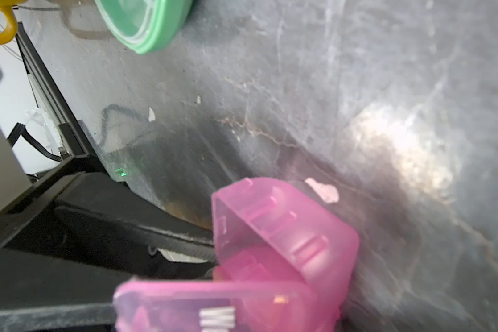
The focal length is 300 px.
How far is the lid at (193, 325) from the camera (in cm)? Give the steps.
Physical size ≈ 4.9 cm
Edges: (116, 325), (306, 326)
Size in the image = sqrt((306 - 116)^2 + (326 - 325)^2) = 190 px
Depth = focal length * physical size / size in the image = 300 * 4.9 / 190 = 7.7 cm
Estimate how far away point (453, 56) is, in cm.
5.1
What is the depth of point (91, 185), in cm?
12.3
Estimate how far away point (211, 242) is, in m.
0.112
